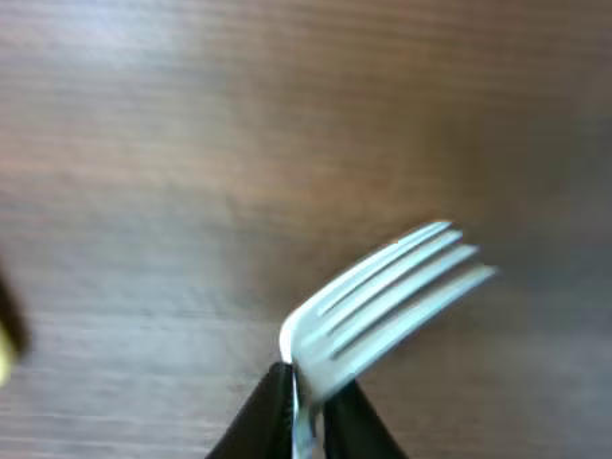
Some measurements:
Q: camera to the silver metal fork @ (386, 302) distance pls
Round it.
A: From the viewpoint of this photo, the silver metal fork @ (386, 302) is 0.10 m away.
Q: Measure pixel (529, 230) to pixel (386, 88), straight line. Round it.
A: Going straight from pixel (529, 230) to pixel (386, 88) covers 0.04 m.
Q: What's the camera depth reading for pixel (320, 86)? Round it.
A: The picture puts pixel (320, 86) at a depth of 0.09 m.
